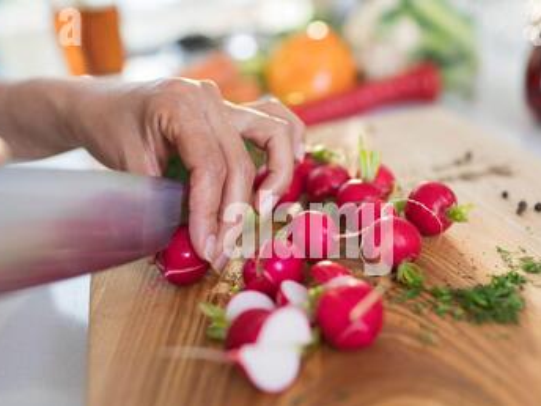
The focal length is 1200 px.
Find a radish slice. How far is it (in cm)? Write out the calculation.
Position in the image: (269, 367)
Endpoints: (236, 359), (298, 372)
Apparent size = sqrt((298 - 236)**2 + (372 - 359)**2) = 63 px
Physical size ~ 3.2 cm
Distance = focal length * physical size / apparent size = 1200 * 3.2 / 63 = 61.0 cm
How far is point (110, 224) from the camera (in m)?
0.661
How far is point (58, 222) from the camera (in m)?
0.621
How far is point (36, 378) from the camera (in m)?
0.688
